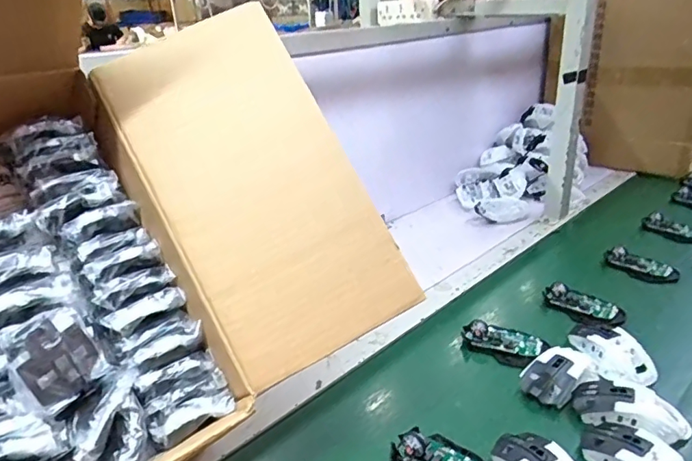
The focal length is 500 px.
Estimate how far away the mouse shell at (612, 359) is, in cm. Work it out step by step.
Edge pixels: (580, 323), (650, 386)
Actual size ≈ 12.1 cm
Size in pixels = √((650 - 580)² + (386 - 323)²) = 94 px
Depth = focal length × actual size / size in pixels = 500 × 12.1 / 94 = 64.4 cm
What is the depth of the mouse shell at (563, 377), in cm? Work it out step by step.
Edge pixels: (531, 396), (584, 353)
Actual size ≈ 8.5 cm
Size in pixels = √((584 - 531)² + (396 - 353)²) = 68 px
Depth = focal length × actual size / size in pixels = 500 × 8.5 / 68 = 62.5 cm
